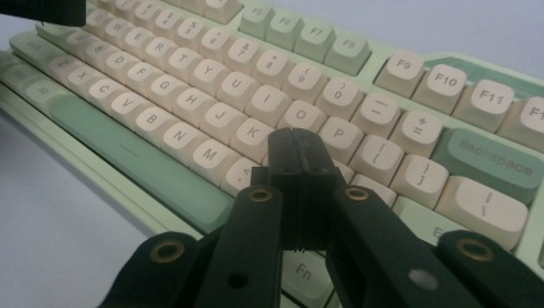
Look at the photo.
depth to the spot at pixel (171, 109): 14.3 centimeters
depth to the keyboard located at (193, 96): 14.0 centimeters
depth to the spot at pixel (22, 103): 15.8 centimeters
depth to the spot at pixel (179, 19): 16.5 centimeters
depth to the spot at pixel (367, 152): 11.7 centimeters
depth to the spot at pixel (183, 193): 11.8 centimeters
